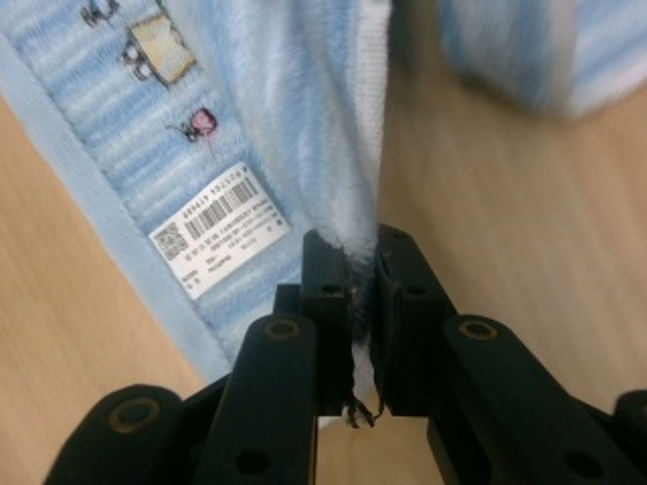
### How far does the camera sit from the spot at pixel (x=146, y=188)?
144 millimetres

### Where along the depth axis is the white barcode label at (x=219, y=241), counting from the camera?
145 millimetres

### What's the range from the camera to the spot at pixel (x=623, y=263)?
143 millimetres

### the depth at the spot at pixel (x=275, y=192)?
142 millimetres

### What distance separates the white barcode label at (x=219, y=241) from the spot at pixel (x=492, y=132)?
95 millimetres

